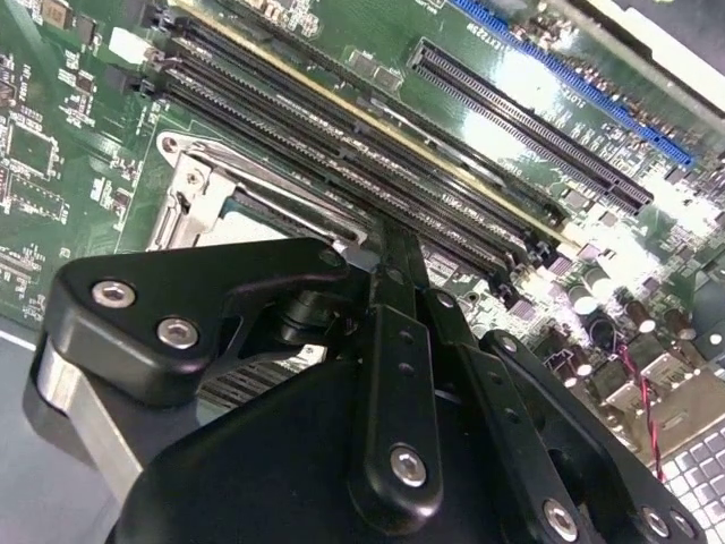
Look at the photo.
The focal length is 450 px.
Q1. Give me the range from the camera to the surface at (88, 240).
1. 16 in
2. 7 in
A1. 2.

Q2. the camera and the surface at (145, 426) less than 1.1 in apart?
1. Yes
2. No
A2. 2.

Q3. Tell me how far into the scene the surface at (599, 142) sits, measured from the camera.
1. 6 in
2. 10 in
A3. 1.

